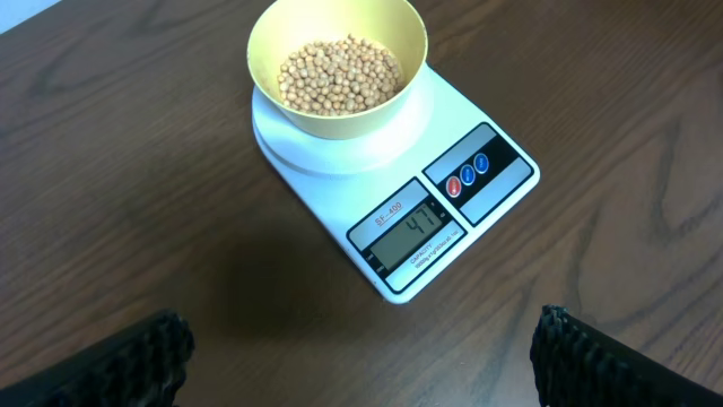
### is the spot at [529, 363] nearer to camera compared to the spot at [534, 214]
Yes.

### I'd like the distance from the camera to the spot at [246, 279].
About 26.6cm.

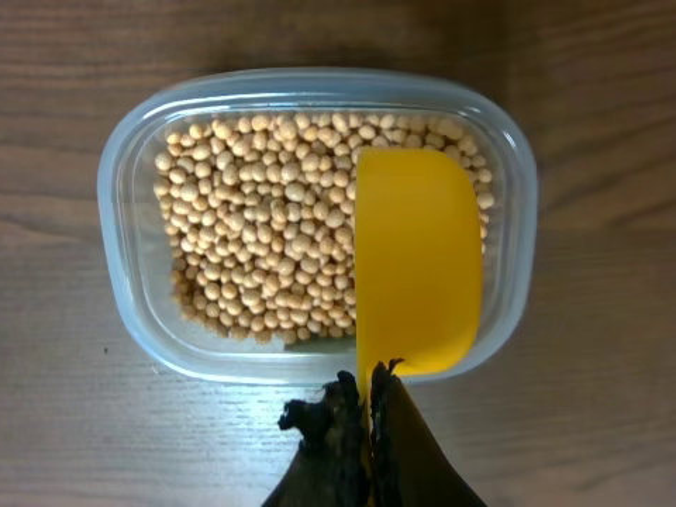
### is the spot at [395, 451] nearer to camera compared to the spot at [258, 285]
Yes.

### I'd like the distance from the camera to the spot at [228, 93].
About 16.0cm.

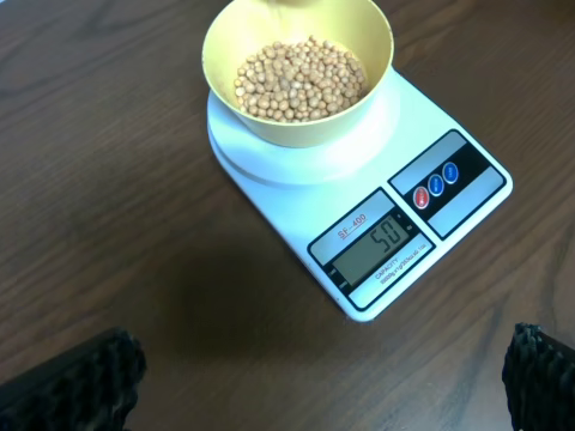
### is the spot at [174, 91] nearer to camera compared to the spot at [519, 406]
No.

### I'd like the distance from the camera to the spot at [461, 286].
About 25.1cm.

